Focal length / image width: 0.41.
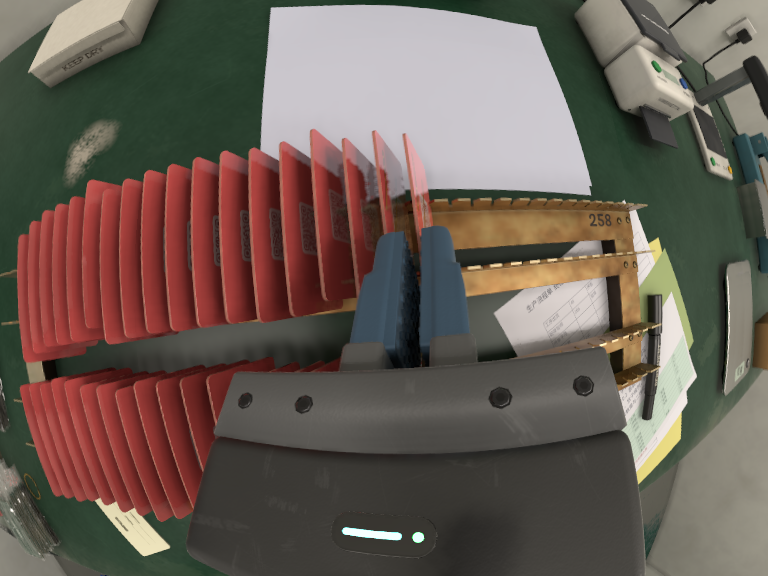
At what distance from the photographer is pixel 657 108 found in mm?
244

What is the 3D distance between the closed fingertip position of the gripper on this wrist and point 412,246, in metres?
0.078

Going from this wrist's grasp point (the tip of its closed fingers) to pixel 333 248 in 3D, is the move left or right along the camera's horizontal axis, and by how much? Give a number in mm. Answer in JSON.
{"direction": "left", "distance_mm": 40}

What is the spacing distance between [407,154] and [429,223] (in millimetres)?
47

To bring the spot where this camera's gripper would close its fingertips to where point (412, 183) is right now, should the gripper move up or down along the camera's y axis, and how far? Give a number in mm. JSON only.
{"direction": "up", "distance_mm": 41}

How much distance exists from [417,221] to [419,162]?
0.055 metres

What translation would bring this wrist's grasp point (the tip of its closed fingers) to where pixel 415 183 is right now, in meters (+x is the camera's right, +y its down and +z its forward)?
(0.000, -0.043, 0.023)

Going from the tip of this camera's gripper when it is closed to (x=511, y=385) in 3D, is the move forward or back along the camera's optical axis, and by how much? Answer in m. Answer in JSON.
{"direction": "back", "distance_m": 0.071}

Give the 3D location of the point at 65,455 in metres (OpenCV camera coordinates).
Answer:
(-0.210, 0.110, 0.112)

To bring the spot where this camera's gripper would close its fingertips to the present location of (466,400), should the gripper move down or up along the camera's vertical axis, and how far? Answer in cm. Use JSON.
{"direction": "down", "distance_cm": 3.2}

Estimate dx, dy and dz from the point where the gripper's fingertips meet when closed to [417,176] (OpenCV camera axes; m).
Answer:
(0.002, -0.050, 0.033)

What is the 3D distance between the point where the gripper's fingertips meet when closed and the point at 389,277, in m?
0.033

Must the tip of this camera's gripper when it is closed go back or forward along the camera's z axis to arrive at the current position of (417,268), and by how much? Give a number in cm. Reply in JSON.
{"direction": "forward", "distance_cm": 9.8}

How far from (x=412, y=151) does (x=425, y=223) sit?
40 mm

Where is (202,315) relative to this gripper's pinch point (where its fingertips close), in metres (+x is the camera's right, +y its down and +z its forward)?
(-0.100, 0.022, 0.002)

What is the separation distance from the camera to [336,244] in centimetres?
15.5

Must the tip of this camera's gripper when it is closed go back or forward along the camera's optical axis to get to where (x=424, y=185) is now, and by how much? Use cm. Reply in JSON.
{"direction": "forward", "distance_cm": 5.4}

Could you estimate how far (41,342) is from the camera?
0.115m

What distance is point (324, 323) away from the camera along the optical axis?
8.53 inches

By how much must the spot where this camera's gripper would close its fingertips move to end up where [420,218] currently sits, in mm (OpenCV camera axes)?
(2, -25, 22)
